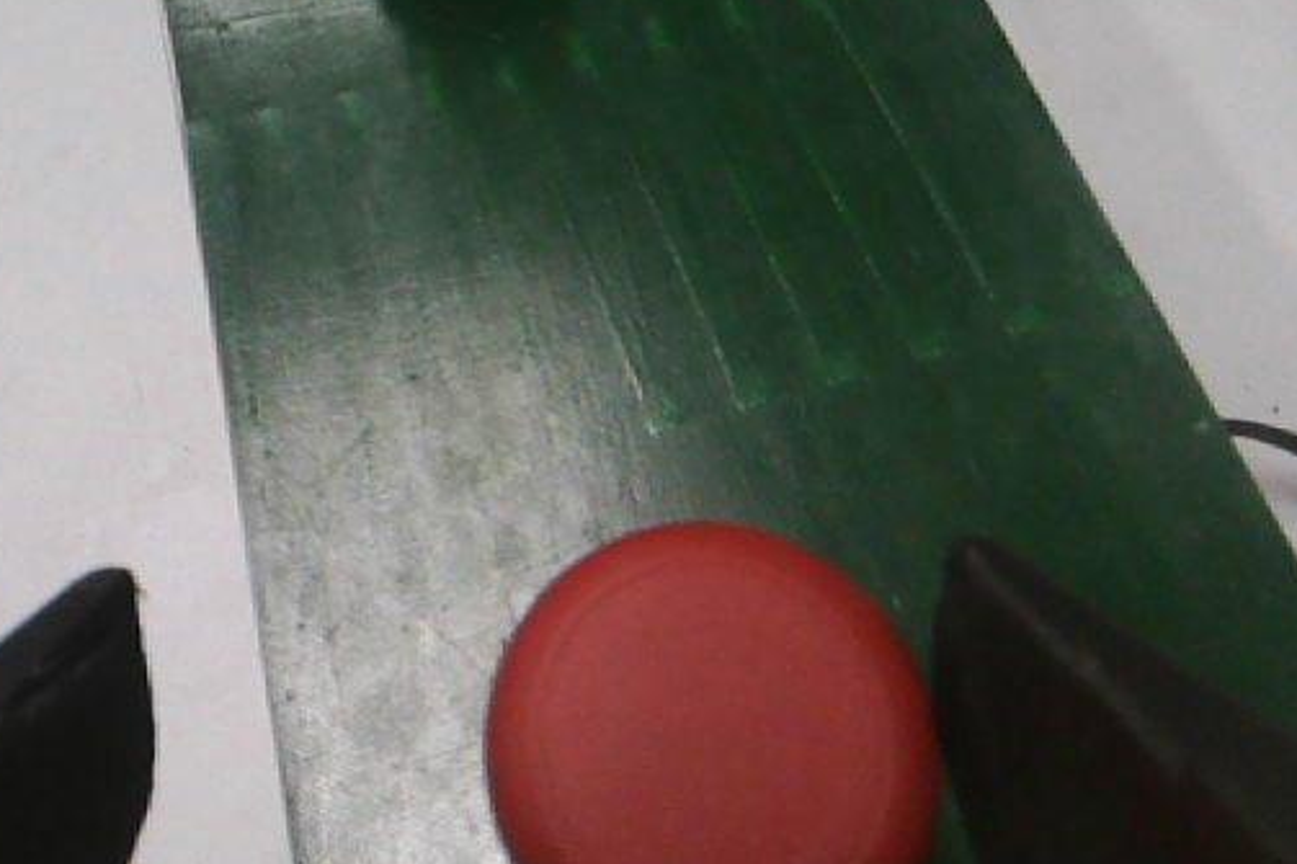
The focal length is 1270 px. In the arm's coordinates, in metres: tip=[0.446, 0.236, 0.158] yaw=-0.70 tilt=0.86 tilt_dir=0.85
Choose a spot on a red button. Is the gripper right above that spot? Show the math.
Red button: at (715, 736)
Going straight down, the gripper lands at: (563, 654)
Gap right in the picture ≈ 0.013 m
Gap up in the picture ≈ -0.009 m
Picture right, in the arm's axes = (cos(yaw), sin(yaw)) = (cos(-0.70), sin(-0.70)) = (0.765, -0.644)
Picture up, in the arm's axes = (-sin(yaw), cos(yaw)) = (0.644, 0.765)
Move = gap right * picture right + gap up * picture up = 0.013 * (0.765, -0.644) + (-0.009) * (0.644, 0.765) = (0.004, -0.015) m
Goal = tip + move = (0.446, 0.236) + (0.004, -0.015) = (0.450, 0.221) m
Length of the move = sqrt(0.004^2 + (-0.015)^2) = 0.016 m
Lined up (within 0.02 m)? 0.016 < 0.02, so yes
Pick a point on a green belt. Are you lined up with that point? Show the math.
Green belt: at (565, 233)
Going straight down, the gripper lands at: (563, 654)
Gap right in the picture ≈ 0.004 m
Gap up in the picture ≈ 0.086 m
Picture right, in the arm's axes = (cos(yaw), sin(yaw)) = (cos(-0.70), sin(-0.70)) = (0.765, -0.644)
Picture up, in the arm's axes = (-sin(yaw), cos(yaw)) = (0.644, 0.765)
Move = gap right * picture right + gap up * picture up = 0.004 * (0.765, -0.644) + 0.086 * (0.644, 0.765) = (0.058, 0.063) m
Goal = tip + move = (0.446, 0.236) + (0.058, 0.063) = (0.504, 0.299) m
Length of the move = sqrt(0.058^2 + 0.063^2) = 0.086 m
Lined up (within 0.02 m)? 0.086 >= 0.02, so no
